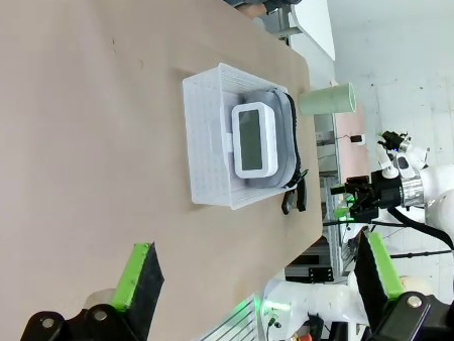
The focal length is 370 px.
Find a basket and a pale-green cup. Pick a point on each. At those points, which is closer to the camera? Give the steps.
Basket: pixel (208, 142), depth ≈ 53.0 cm
Pale-green cup: pixel (328, 100), depth ≈ 101.7 cm
Compare the depths: 53.0 < 101.7
Answer: basket
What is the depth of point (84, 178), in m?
0.378
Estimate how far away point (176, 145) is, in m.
0.533
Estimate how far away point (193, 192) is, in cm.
54.9
